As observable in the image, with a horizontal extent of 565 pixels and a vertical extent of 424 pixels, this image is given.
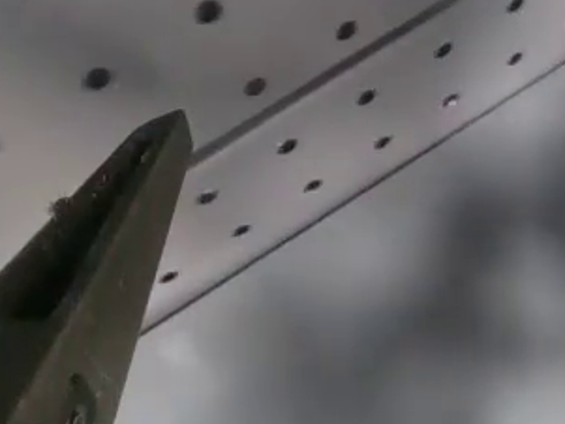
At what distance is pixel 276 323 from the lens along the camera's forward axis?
186mm

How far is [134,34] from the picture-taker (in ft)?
0.412

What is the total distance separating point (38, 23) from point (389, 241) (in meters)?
0.111

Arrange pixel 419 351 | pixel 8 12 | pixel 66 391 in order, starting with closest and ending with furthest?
pixel 66 391 < pixel 8 12 < pixel 419 351

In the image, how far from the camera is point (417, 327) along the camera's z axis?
0.173 m

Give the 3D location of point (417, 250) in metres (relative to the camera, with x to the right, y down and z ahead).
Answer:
(0.040, 0.011, 0.182)

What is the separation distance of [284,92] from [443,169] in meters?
0.064

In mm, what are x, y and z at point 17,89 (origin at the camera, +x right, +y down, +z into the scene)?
(-50, -24, 125)

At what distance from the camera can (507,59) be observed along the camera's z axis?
0.180 metres

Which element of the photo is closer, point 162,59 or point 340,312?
point 162,59

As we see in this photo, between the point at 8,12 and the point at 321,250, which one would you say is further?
the point at 321,250

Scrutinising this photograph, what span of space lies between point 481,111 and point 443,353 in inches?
3.09

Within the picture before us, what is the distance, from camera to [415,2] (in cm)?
14.8

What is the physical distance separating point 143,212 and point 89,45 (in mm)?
39

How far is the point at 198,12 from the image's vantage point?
128 millimetres

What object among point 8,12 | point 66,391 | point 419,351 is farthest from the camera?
point 419,351

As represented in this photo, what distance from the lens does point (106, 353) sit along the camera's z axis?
9.3 cm

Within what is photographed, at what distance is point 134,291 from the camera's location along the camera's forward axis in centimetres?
10.2

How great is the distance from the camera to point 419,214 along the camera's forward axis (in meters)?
0.186

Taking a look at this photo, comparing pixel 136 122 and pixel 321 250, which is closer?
pixel 136 122

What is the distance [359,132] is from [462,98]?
3.7cm

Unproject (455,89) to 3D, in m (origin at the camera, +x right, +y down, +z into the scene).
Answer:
(0.052, -0.037, 0.180)

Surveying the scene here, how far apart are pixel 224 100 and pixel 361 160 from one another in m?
0.055
